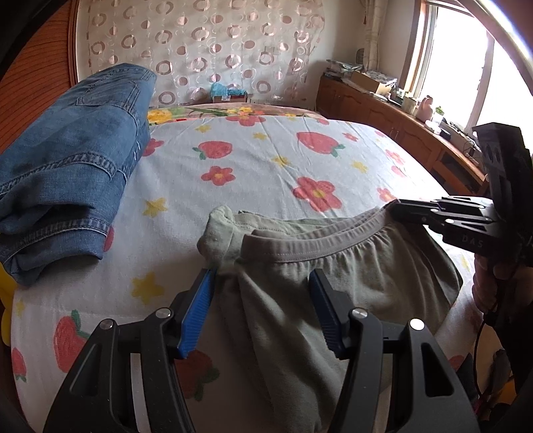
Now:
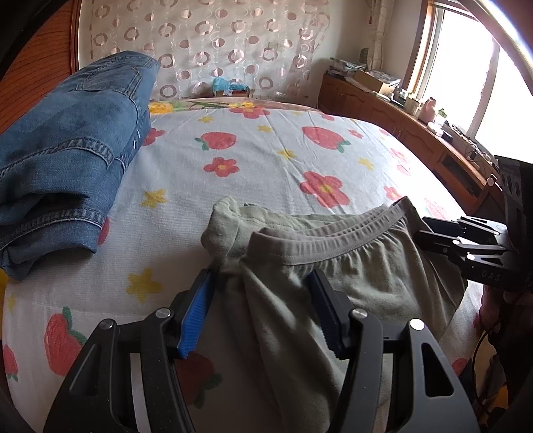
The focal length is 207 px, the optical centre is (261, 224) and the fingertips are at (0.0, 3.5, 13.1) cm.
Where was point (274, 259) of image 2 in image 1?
[266, 258]
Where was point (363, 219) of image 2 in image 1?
[354, 223]
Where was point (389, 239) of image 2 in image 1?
[380, 240]
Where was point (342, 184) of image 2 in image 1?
[335, 188]
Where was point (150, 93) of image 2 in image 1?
[149, 101]
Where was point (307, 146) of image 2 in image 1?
[301, 152]
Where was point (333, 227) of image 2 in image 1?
[324, 231]
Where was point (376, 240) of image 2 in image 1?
[368, 240]
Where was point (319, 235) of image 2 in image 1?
[310, 238]
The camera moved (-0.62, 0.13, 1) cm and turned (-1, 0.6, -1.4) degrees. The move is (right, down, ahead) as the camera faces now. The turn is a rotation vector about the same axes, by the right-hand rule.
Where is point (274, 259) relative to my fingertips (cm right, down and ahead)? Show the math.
Match in image 1: (266, 258)
Lens distortion: small
With the camera's turn undone = (266, 258) rotated by (1, -0.6, 1.4) degrees = (263, 254)
Parallax in x = 263 - 274 = -11 px
Pixels from centre = 263 - 261 = 2 px
Depth = (focal length * move right - pixels from centre * move ahead) / parallax = (207 * (-0.62) - 2 * 1) / (-11) = (-128.34 - 2) / (-11) = -130.34 / (-11) = 11.8 cm
Right of the camera = (x - centre x) * depth / focal length = (274 - 261) * 11.8 / 207 = 0.7 cm
Down from the camera = (y - centre y) * depth / focal length = (259 - 224) * 11.8 / 207 = 2.0 cm
From the fingertips = (right, down, depth) - fingertips = (0.7, 2.0, 11.8) - (0.0, 3.5, 13.1) = (0.7, -1.5, -1.3) cm
If I closed now, would that point be between the fingertips? maybe
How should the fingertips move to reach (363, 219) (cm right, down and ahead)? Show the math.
Match in image 1: (354, 223)
Lens distortion: too large to triangulate
Depth ~ 15.1 cm
Right of the camera ~ 8.2 cm
Down from the camera ~ -0.3 cm
From the fingertips = (right, down, depth) - fingertips = (8.2, -0.3, 15.1) - (0.0, 3.5, 13.1) = (8.2, -3.8, 2.0) cm
If I closed now, would that point be between the fingertips? no
